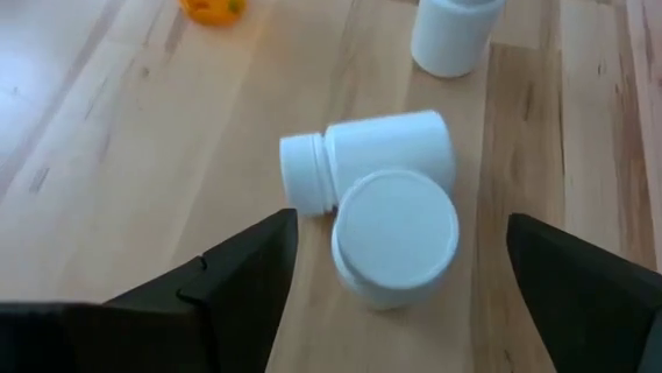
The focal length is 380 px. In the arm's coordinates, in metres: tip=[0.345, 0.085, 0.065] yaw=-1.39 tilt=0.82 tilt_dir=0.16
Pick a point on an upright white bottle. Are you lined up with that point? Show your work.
Upright white bottle: at (396, 243)
Where the gripper would land if it went straight down: (409, 232)
Offset right in the picture ≈ -0.005 m
Offset up in the picture ≈ -0.004 m
Picture right, in the arm's axes = (cos(yaw), sin(yaw)) = (cos(-1.39), sin(-1.39)) = (0.180, -0.984)
Picture up, in the arm's axes = (-sin(yaw), cos(yaw)) = (0.984, 0.180)
Move = offset right * picture right + offset up * picture up = -0.005 * (0.180, -0.984) + (-0.004) * (0.984, 0.180) = (-0.005, 0.004) m
New position = tip + move = (0.345, 0.085) + (-0.005, 0.004) = (0.340, 0.089) m
Distance to move = sqrt((-0.005)^2 + 0.004^2) = 0.006 m
Lined up (within 0.02 m)? 0.006 < 0.02, so yes
